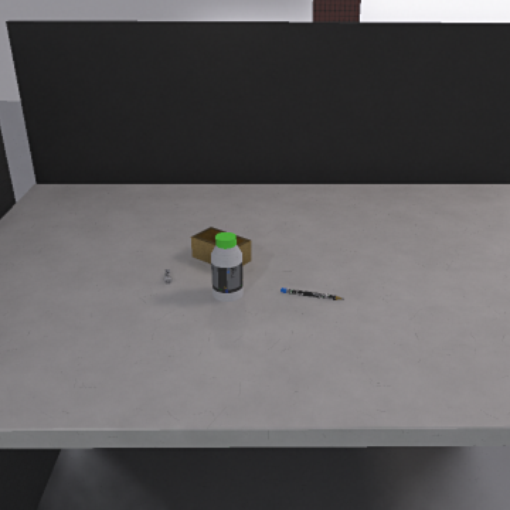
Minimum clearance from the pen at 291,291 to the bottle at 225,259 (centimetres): 5.8
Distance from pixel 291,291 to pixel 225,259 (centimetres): 11.7
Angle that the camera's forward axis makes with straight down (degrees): 63
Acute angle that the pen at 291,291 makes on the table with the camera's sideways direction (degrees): 17
